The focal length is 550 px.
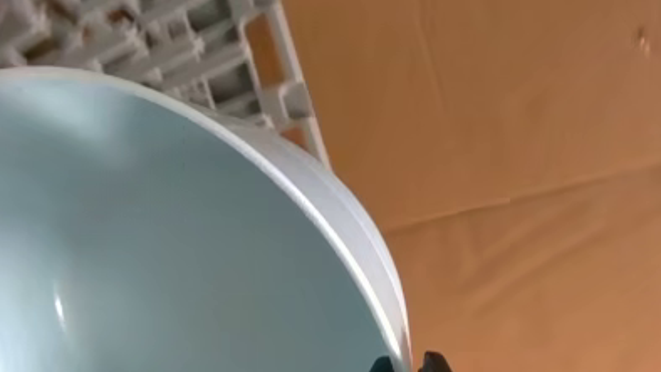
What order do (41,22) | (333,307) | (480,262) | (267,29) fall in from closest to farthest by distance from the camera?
(333,307)
(41,22)
(267,29)
(480,262)

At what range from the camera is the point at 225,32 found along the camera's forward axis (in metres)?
0.462

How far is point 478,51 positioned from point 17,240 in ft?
1.535

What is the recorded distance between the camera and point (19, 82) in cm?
11.2

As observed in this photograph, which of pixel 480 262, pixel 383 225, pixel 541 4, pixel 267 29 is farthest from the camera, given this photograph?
pixel 383 225

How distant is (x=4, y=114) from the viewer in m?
0.120

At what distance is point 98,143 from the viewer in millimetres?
129

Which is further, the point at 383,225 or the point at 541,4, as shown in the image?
the point at 383,225

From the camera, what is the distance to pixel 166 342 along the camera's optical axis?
0.152m

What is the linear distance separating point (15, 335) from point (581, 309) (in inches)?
19.73

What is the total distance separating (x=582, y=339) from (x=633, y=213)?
5.45 inches

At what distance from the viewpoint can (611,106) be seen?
18.68 inches

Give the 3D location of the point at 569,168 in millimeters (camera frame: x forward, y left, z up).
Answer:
(500, -230, 17)

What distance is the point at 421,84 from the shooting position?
559mm

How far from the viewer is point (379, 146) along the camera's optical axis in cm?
59.0

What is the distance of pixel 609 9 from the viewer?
1.526ft

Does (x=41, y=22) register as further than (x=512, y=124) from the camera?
No

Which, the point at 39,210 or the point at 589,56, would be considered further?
the point at 589,56

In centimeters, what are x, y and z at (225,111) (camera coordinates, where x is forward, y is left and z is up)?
(47.0, 8.5, 6.2)

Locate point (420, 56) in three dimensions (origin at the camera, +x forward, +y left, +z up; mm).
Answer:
(557, -94, 133)

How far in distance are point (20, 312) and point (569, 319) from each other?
502 mm

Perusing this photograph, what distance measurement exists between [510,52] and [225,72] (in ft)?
0.873

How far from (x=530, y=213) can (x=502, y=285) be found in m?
0.083
